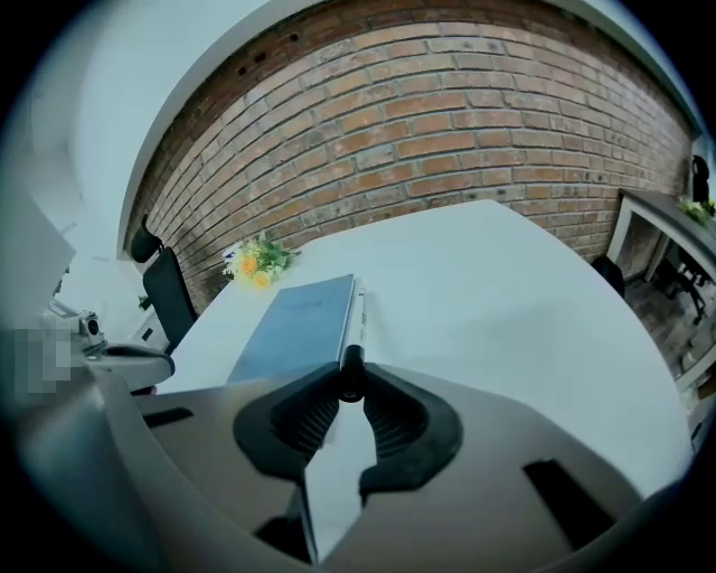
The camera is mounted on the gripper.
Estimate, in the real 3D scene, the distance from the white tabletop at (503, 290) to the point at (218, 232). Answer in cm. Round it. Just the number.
100

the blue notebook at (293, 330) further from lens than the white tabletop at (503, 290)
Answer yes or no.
Yes

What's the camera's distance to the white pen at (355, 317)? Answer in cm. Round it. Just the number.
20

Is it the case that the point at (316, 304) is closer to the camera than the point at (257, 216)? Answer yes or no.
Yes

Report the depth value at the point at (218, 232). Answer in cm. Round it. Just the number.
66

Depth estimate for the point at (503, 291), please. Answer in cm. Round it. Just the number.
16

